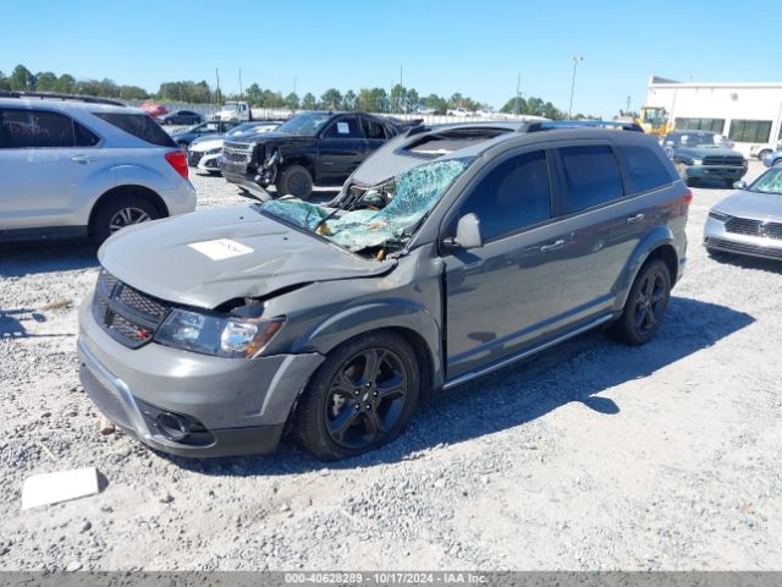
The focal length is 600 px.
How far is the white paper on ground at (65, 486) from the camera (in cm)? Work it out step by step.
Edge pixels: (21, 494), (98, 478)
Actual size ≈ 39.3 cm
Size in pixels = √((98 - 21)² + (494 - 478)²) = 79 px
Distance from the camera = focal length × actual size / size in pixels = 600 × 39.3 / 79 = 298.5 cm
